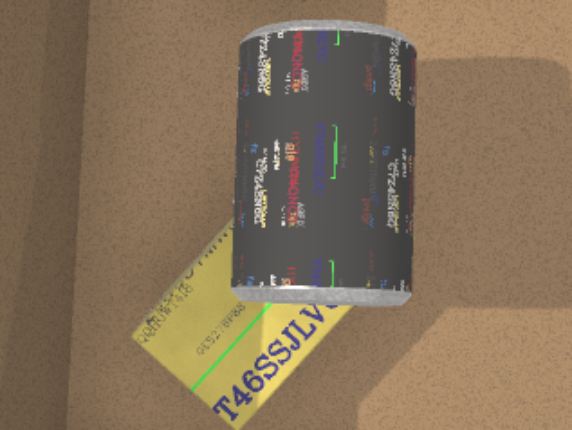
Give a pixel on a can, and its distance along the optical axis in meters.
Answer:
(325, 165), 0.492 meters

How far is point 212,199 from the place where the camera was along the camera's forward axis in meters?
0.65

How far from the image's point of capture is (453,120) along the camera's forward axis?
25.28 inches

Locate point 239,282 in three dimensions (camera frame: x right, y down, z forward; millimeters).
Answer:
(-19, 27, 509)

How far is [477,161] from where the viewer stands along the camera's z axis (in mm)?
644

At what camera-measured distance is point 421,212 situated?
2.119 ft

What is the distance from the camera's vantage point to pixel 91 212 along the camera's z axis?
2.116 ft

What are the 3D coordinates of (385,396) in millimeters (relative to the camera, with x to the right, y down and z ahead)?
(51, 92, 653)

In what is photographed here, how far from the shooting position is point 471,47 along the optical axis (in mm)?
639

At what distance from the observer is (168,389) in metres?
0.65

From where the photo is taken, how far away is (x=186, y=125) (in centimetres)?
64.2
